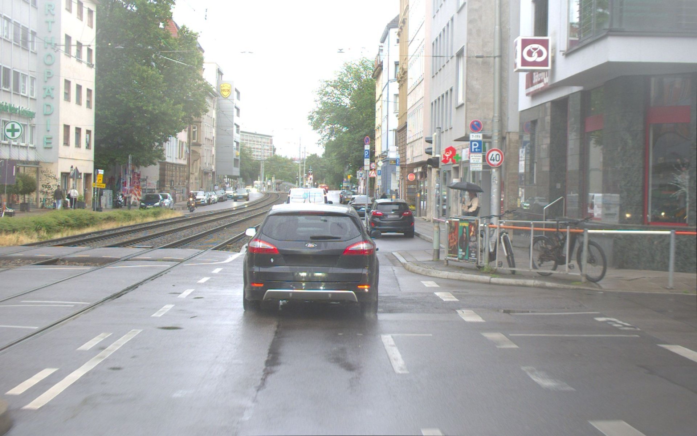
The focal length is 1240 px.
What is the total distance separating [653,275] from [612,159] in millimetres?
5871

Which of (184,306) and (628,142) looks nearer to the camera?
(184,306)

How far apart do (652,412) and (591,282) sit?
13.0 m

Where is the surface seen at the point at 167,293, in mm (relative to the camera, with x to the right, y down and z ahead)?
(-2788, 1244, 19405)

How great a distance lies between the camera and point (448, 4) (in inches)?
2663

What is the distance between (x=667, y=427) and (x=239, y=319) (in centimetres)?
773

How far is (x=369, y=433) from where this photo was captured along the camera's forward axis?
27.9ft

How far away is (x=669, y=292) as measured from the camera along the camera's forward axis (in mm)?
21010

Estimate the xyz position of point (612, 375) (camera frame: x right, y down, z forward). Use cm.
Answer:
(245, 147, 1141)

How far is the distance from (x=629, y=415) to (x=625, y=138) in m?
16.7

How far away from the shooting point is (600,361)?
1223 centimetres

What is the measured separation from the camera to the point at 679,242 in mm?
23601

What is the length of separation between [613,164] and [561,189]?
3.68 meters

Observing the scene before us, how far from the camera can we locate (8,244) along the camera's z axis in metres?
33.9

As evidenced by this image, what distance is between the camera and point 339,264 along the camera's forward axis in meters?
15.4

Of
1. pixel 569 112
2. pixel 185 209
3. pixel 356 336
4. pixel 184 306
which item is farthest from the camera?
pixel 185 209

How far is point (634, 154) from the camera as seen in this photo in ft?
80.1

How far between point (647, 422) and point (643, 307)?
977 cm

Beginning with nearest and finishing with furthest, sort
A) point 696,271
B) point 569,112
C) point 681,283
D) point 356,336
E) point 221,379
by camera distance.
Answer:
point 221,379 < point 356,336 < point 681,283 < point 696,271 < point 569,112

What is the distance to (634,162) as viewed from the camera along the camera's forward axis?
2438 centimetres

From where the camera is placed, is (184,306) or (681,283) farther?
(681,283)

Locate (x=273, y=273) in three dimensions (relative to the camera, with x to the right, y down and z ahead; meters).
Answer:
(-0.90, 0.74, 15.50)

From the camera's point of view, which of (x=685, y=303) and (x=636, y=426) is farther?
(x=685, y=303)
